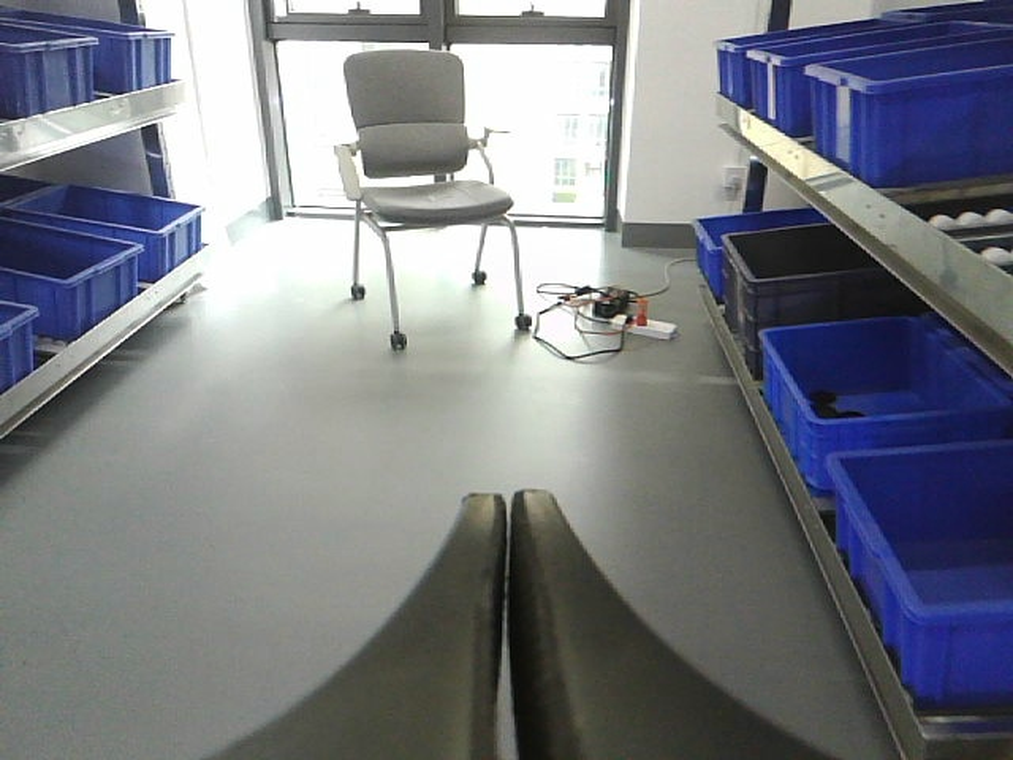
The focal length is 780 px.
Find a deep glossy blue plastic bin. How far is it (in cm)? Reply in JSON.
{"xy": [923, 513], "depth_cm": 123.1}
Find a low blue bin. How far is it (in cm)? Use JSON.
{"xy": [884, 380], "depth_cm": 170.2}
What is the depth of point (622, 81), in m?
3.574
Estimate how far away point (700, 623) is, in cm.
142.1
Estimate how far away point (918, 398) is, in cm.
165.1
